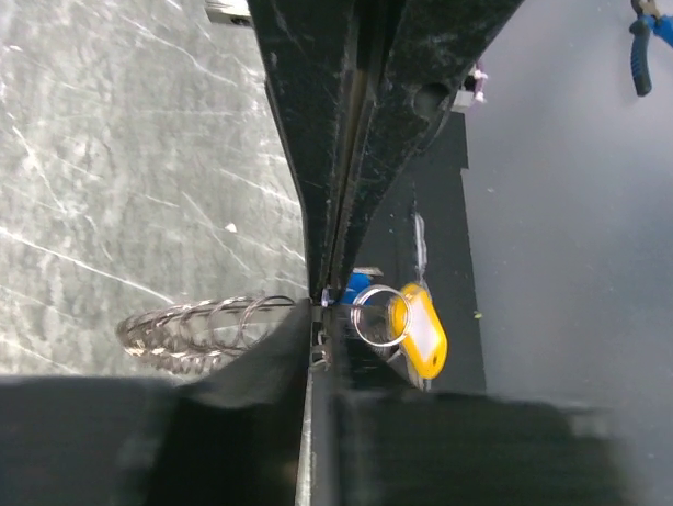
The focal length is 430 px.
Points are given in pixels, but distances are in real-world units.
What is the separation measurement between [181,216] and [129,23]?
0.697ft

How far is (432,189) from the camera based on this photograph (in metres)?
0.423

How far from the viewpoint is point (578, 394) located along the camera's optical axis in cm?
38.8

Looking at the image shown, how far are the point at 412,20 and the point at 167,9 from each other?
0.456m

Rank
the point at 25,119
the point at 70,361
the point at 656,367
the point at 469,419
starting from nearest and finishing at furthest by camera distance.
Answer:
the point at 469,419 < the point at 70,361 < the point at 25,119 < the point at 656,367

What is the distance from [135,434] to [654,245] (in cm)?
54.7

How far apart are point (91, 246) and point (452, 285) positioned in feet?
1.040

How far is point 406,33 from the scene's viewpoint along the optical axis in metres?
0.078

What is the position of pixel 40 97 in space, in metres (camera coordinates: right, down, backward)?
(-0.268, -0.141, -0.387)

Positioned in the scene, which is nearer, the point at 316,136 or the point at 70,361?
the point at 316,136

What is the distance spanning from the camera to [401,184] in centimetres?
41.9

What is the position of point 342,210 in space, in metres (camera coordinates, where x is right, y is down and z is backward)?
(0.002, -0.012, -0.118)

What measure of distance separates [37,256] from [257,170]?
195 mm

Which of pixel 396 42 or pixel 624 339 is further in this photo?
pixel 624 339

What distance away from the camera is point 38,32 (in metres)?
0.405

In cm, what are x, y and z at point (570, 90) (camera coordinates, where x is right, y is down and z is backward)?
(27.1, -18.8, -49.4)

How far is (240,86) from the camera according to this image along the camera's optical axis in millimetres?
425

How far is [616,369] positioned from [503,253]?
153 millimetres

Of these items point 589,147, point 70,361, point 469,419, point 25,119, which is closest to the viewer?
point 469,419

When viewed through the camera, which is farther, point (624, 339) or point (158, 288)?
point (624, 339)

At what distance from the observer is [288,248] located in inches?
15.19

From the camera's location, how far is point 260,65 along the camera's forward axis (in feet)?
1.433

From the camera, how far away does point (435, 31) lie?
7.7 centimetres
